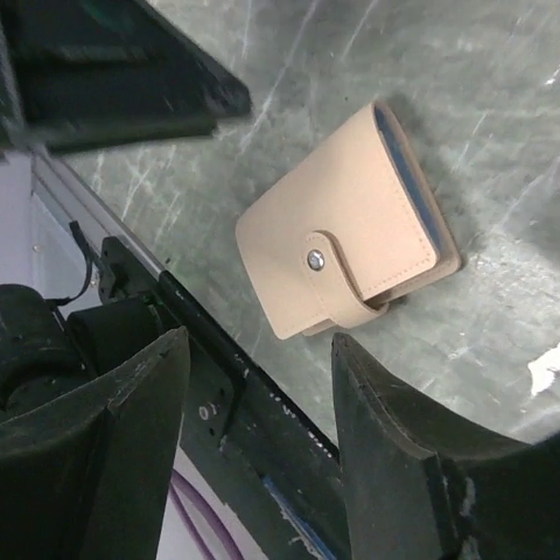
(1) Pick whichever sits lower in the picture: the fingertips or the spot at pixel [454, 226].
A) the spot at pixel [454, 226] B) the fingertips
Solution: B
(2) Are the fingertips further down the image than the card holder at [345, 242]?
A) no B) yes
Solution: B
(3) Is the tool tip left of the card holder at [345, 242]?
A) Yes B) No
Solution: A
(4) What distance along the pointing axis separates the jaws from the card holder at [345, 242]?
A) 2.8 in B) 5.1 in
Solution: A
